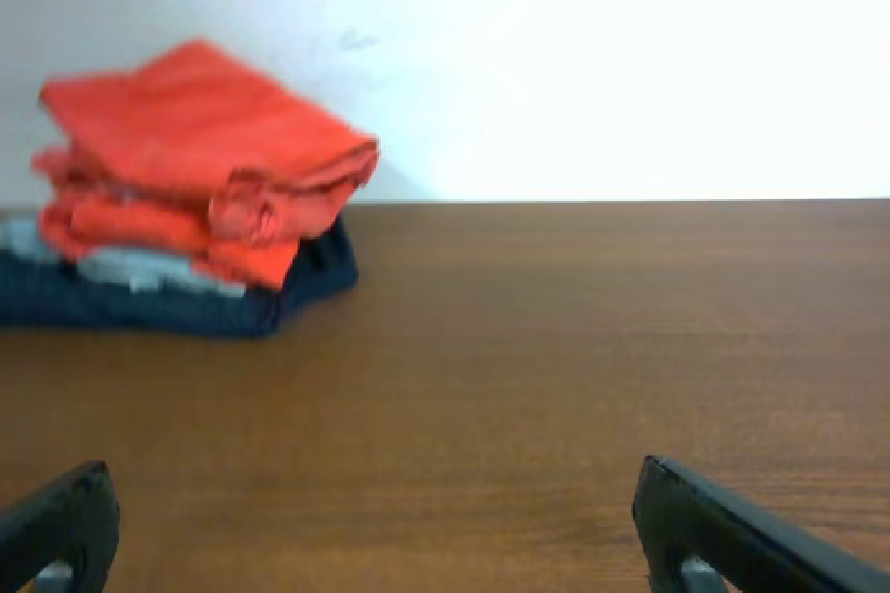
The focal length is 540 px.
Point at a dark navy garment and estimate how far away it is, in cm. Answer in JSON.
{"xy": [7, 290], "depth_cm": 39.9}
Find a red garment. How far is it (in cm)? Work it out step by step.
Position in the image: (190, 130)
Opposite edges: (75, 78), (345, 200)
Span in pixels = sqrt((345 - 75)^2 + (200 - 78)^2) = 296 px
Actual span ≈ 22.0 cm
Depth = focal length * actual span / span in pixels = 540 * 22.0 / 296 = 40.1 cm
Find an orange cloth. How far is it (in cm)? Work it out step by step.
Position in the image: (88, 221)
Opposite edges: (39, 217), (291, 263)
Span in pixels = sqrt((291 - 39)^2 + (263 - 217)^2) = 256 px
Actual span ≈ 18.4 cm
Depth = focal length * actual span / span in pixels = 540 * 18.4 / 256 = 38.8 cm
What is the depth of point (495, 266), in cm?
48.5
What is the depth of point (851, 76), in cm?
52.3
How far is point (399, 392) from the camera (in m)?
0.349
